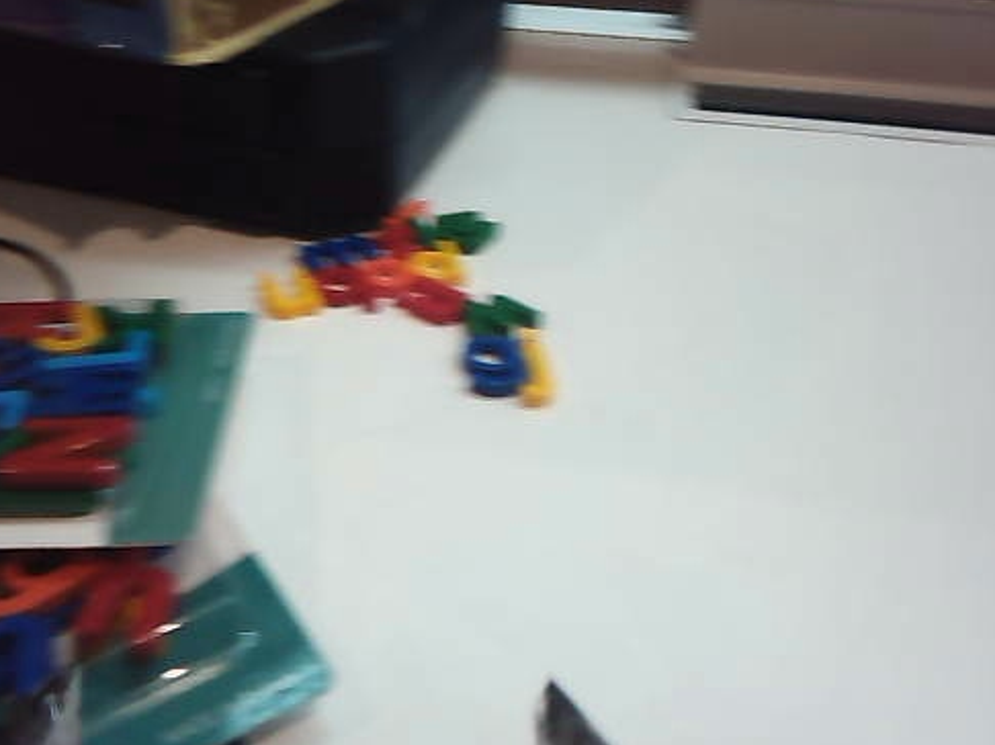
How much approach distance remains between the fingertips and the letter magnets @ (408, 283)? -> Around 29 cm.
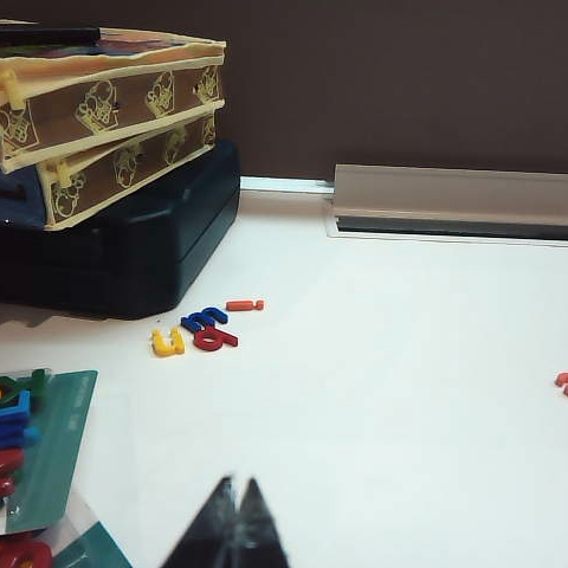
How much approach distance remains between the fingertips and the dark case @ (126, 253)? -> Around 30 cm.
